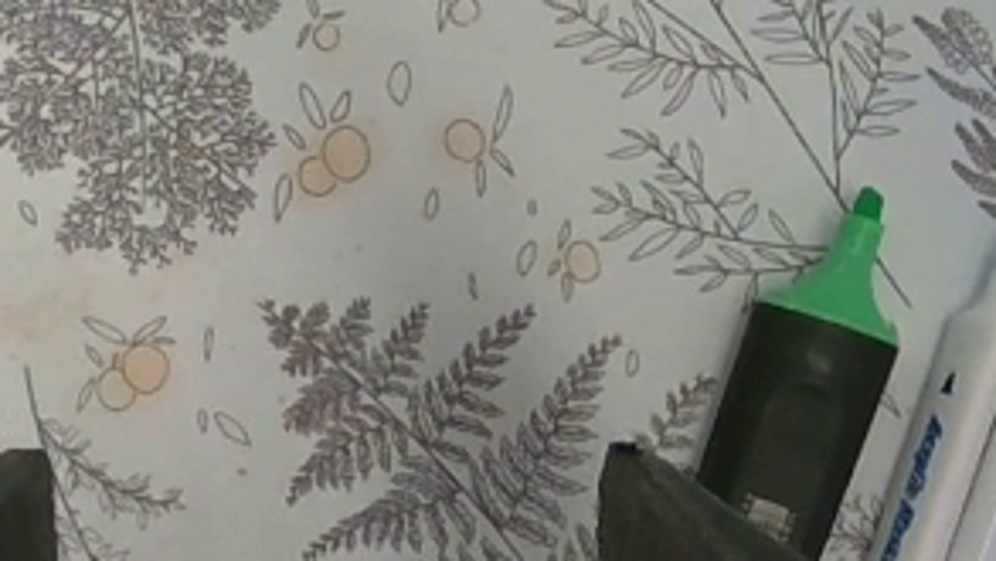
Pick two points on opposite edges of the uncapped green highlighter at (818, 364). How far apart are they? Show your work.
Physical size ≈ 2.7 cm
Endpoints: (742, 335), (885, 390)
Size in the image = √((885 - 742)² + (390 - 335)²) = 153 px
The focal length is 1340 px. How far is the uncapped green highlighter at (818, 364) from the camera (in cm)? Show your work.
Distance = focal length × physical size / size in the image = 1340 × 2.7 / 153 = 23.6 cm
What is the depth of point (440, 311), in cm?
26.7
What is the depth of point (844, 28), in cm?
26.2
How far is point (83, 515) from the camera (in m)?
0.27
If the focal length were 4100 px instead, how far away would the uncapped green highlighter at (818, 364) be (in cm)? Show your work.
Distance = focal length × physical size / size in the image = 4100 × 2.7 / 153 = 72.4 cm
